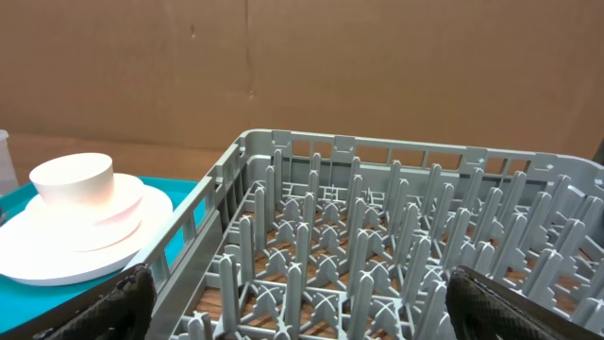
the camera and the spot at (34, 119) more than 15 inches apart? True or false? True.
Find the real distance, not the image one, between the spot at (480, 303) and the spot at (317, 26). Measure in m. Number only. 0.524
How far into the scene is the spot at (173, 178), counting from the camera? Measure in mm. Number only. 526
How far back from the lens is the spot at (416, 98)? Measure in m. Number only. 0.555
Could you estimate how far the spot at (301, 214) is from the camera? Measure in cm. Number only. 41.2
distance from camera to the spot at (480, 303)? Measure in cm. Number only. 7.7
